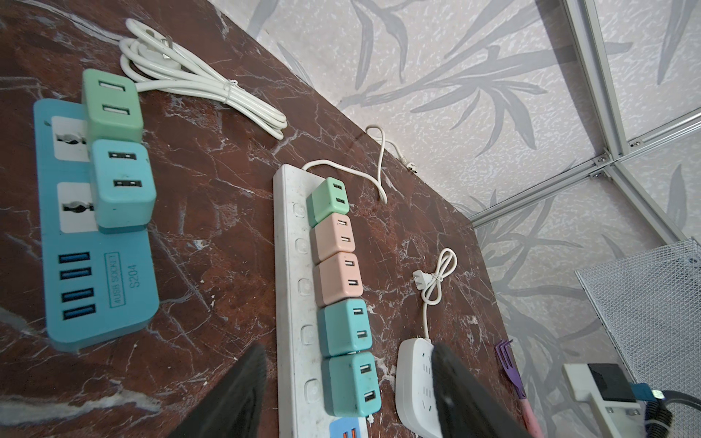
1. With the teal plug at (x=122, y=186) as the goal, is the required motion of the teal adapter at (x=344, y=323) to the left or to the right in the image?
left
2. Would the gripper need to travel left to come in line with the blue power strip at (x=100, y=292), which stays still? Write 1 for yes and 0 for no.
1
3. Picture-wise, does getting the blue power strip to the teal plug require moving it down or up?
up
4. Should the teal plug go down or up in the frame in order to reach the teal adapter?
down
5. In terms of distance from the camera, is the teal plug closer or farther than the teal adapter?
closer
